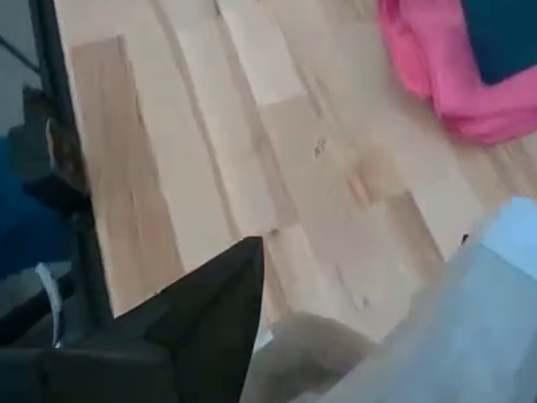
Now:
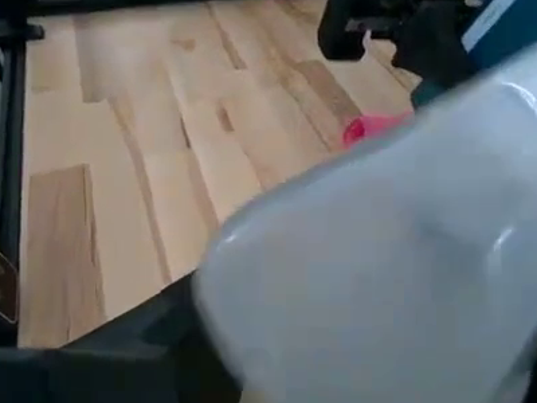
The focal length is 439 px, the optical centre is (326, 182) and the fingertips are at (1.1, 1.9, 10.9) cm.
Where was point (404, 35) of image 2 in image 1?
out of view
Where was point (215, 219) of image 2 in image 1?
[254, 102]
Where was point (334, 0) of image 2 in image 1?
out of view
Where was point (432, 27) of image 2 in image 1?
out of view
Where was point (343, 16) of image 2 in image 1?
out of view
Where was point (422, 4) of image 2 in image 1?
out of view
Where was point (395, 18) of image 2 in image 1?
out of view
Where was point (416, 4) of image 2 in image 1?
out of view
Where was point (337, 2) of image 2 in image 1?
out of view
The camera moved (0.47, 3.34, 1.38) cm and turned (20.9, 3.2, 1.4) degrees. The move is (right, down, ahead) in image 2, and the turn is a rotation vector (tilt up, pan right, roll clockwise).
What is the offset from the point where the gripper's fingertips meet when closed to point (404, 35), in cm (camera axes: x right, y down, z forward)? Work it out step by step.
Same point in image 1: out of view, so can't triangulate
Estimated depth ~ 32.5 cm
Right of the camera = (x - centre x) * depth / focal length = (404 - 326) * 32.5 / 439 = 5.8 cm
Down from the camera = (y - centre y) * depth / focal length = (35 - 182) * 32.5 / 439 = -10.9 cm
From the fingertips = (right, down, depth) - fingertips = (5.8, -10.9, 32.5) - (1.1, 1.9, 10.9) = (4.7, -12.8, 21.6) cm
Between the fingers? no
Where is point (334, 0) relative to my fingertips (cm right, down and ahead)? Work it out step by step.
Same point in image 1: out of view, so can't triangulate
Estimated depth ~ 29.9 cm
Right of the camera = (x - centre x) * depth / focal length = (334 - 326) * 29.9 / 439 = 0.5 cm
Down from the camera = (y - centre y) * depth / focal length = (0 - 182) * 29.9 / 439 = -12.4 cm
From the fingertips = (right, down, depth) - fingertips = (0.5, -12.4, 29.9) - (1.1, 1.9, 10.9) = (-0.6, -14.3, 19.0) cm
Between the fingers? no
